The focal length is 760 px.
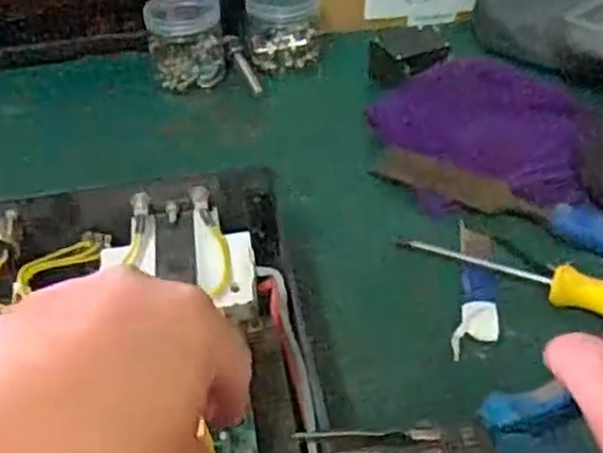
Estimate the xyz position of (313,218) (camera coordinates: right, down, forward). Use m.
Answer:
(0.008, -0.006, 0.520)

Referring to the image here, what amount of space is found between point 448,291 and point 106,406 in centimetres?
30.6

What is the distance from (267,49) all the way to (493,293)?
0.312 m

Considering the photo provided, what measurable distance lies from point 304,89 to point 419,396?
31.2cm

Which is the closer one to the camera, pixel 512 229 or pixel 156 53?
pixel 512 229

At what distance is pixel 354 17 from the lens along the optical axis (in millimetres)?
712

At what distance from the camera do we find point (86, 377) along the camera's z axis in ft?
0.613

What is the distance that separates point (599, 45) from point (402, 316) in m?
0.264

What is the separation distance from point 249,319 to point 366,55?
0.352m

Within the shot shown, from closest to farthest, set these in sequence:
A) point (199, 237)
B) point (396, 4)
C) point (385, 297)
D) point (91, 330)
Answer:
point (91, 330) → point (199, 237) → point (385, 297) → point (396, 4)

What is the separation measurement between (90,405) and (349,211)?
35.2 cm

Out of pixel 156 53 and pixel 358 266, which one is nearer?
pixel 358 266

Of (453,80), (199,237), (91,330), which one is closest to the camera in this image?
(91,330)

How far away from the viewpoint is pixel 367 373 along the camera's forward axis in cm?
42.4

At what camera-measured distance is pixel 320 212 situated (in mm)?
523

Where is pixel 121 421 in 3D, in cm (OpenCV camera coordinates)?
(-4.5, 4.9, 19.0)

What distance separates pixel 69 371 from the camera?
18.5 cm

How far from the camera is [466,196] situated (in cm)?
52.2

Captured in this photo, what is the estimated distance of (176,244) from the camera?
1.267 ft

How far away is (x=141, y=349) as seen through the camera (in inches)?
7.84

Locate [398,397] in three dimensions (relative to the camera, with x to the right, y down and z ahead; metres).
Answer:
(0.051, 0.090, 0.410)

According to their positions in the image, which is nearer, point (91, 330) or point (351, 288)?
point (91, 330)

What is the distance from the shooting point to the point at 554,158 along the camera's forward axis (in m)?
0.517
